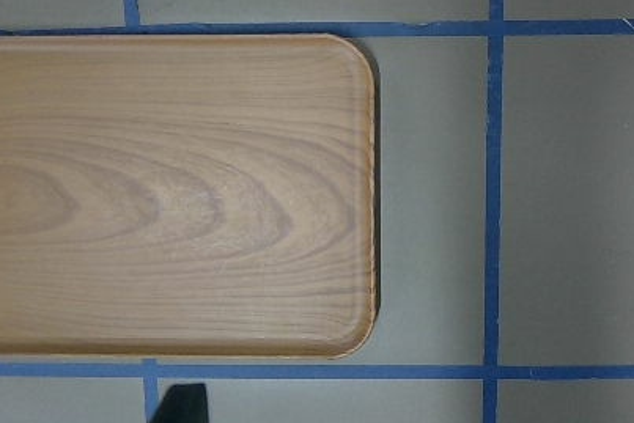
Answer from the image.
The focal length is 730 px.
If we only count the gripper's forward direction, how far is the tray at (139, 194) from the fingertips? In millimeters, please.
343 millimeters ahead.
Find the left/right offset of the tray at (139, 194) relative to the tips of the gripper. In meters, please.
Roughly 0.174 meters left.
